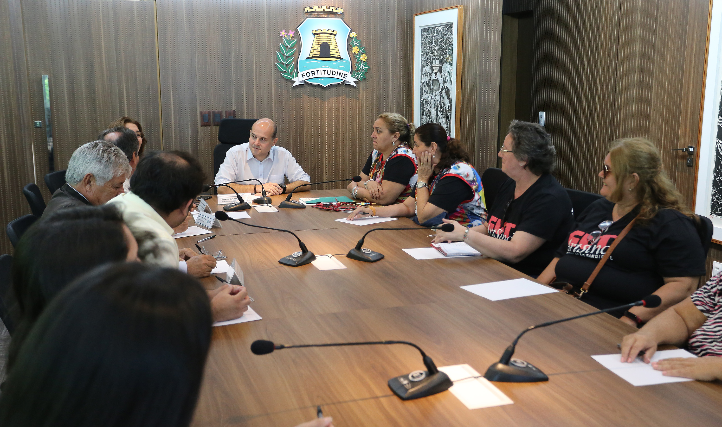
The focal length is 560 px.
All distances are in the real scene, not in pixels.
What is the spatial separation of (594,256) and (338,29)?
4219 mm

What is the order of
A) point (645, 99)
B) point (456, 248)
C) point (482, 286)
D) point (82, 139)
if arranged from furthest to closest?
point (82, 139)
point (645, 99)
point (456, 248)
point (482, 286)

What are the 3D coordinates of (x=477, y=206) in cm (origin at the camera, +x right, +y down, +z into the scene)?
(70, -4, 338)

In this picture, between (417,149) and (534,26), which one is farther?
(534,26)

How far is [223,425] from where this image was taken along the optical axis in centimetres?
120

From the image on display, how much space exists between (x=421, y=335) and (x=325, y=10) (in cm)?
479

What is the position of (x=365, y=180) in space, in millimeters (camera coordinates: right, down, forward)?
(35, -273, 4707)

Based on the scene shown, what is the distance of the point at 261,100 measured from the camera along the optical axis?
18.9ft

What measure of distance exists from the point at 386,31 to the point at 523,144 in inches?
145

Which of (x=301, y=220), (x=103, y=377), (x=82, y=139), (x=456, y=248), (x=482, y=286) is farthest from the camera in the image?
(x=82, y=139)

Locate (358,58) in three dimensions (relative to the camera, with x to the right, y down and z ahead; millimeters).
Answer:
(-22, -1632, 5914)

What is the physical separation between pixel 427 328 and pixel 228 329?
0.61m

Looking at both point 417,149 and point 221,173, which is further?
point 221,173

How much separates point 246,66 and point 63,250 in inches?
193

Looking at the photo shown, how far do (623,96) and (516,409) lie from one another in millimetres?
4198

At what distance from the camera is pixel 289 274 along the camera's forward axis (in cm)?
230

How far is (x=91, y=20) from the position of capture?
5180 mm

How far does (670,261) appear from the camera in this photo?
6.79 ft

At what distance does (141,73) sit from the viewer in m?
5.38

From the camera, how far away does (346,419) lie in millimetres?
1213

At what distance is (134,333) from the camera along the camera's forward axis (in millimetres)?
567

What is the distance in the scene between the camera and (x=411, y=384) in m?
1.33
